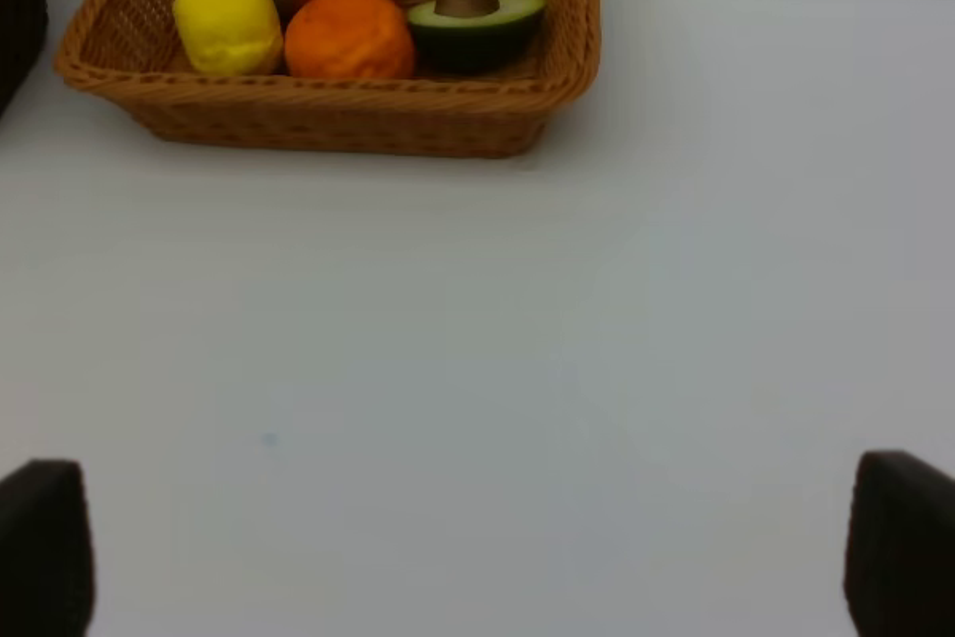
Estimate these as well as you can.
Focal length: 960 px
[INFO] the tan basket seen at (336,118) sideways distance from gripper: Left: 6.3 cm
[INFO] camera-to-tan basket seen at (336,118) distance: 53.0 cm
